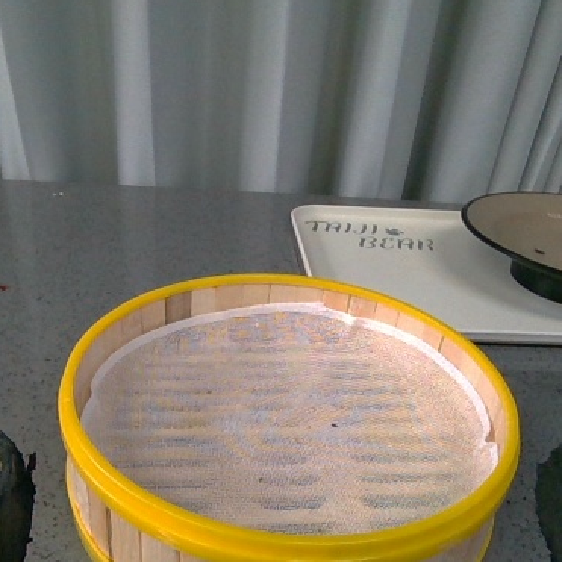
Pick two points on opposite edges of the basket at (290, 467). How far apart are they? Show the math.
Physical size ≈ 18.8 cm
Endpoints: (59, 405), (492, 523)
Size in the image = √((492 - 59)² + (523 - 405)²) = 449 px
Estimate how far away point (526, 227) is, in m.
0.583
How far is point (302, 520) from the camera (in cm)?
27.3
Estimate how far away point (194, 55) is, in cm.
67.8
